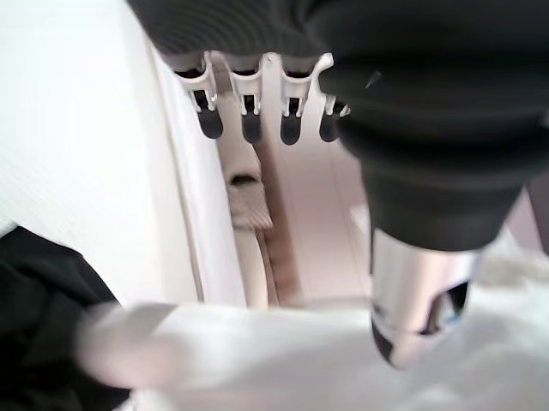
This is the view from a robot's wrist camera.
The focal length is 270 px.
**Question:** Is pixel (412, 354) further away from the camera than pixel (373, 360)? True or false?
**Answer:** false

**Question:** Pixel (212, 13) — depth in cm? Just the number.
**Answer:** 7.5

**Question:** Find the distance between pixel (304, 22) and the camera. In cm, please. Just the number.
**Answer:** 6.3

**Question:** Distance of pixel (238, 34) from the lens in cm? Just the number.
**Answer:** 7.8

**Question:** Quick one: depth of pixel (465, 191) in cm? Just the number.
**Answer:** 6.1

**Question:** Camera distance of pixel (519, 390) in cm? Just the number.
**Answer:** 16.2

**Question:** Estimate the real-world distance between pixel (304, 22) and pixel (238, 34). In cm, please. Just the number.
**Answer:** 2.5

